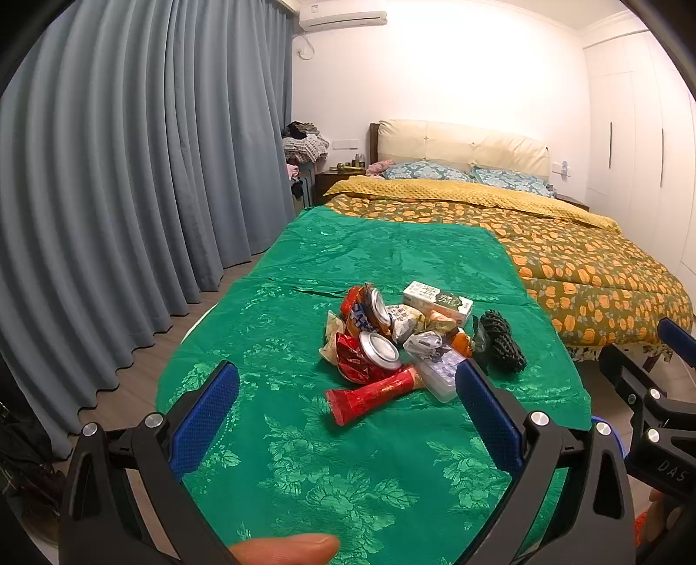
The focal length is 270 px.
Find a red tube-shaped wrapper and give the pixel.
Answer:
(370, 398)

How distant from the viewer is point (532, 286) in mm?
586

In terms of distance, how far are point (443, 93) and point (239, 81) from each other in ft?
5.78

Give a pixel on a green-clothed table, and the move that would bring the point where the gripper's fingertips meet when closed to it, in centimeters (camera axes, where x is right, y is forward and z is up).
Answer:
(305, 456), offset (-4.6, 11.4, -14.4)

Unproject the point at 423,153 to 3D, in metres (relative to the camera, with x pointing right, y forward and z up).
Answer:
(0.666, 2.047, 1.202)

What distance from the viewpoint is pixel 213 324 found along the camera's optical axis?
444 mm

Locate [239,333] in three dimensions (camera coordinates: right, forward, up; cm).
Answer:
(-18.6, 42.5, -7.3)

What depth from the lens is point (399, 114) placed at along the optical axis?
2.08m

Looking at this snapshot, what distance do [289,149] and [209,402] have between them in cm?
241.6

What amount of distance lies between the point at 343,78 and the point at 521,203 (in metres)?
2.06

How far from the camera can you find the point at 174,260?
1.19 metres

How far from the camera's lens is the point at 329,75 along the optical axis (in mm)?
2000

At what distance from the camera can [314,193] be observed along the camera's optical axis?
2419 millimetres

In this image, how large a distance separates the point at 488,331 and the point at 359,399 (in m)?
0.24

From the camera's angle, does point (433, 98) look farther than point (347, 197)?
Yes

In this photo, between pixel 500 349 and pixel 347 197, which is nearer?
pixel 500 349

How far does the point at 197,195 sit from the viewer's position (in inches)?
50.01

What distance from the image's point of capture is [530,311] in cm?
44.2

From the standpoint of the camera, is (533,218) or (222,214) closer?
(533,218)

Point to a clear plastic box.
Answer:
(440, 378)
